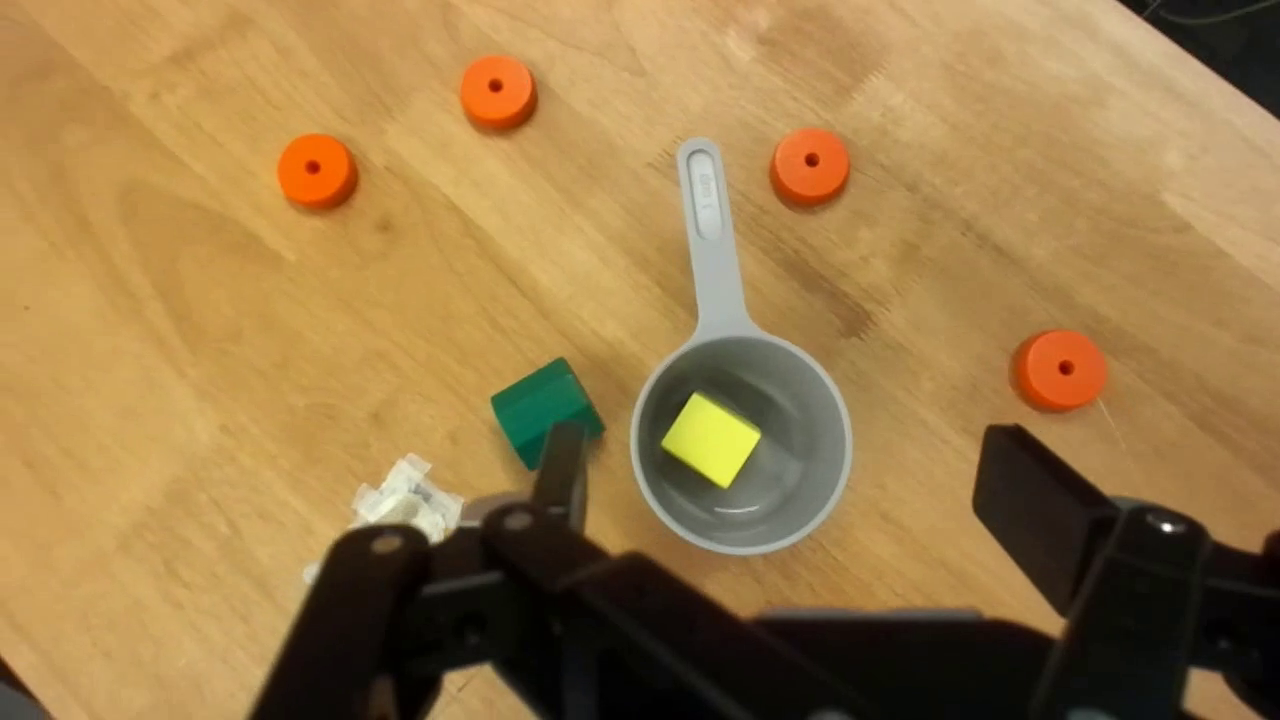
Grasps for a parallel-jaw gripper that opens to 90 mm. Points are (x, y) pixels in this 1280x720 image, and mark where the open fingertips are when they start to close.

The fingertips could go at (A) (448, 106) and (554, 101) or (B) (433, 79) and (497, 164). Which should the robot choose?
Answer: A

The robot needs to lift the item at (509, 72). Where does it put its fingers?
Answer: [[446, 120], [555, 75]]

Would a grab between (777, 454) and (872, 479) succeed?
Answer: Yes

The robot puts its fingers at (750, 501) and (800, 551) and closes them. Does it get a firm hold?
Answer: Yes

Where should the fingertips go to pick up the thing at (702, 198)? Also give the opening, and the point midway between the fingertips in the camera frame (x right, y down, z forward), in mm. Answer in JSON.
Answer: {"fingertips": [[769, 406], [799, 335]], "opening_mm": 34, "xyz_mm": [60, 3, 315]}

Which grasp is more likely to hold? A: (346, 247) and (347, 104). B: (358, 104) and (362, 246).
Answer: A

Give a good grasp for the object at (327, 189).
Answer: [[280, 218], [363, 133]]

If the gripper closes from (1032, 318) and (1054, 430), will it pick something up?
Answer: Yes

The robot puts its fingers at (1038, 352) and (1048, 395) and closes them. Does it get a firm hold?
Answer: No

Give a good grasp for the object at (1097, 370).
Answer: [[1034, 312], [1077, 432]]

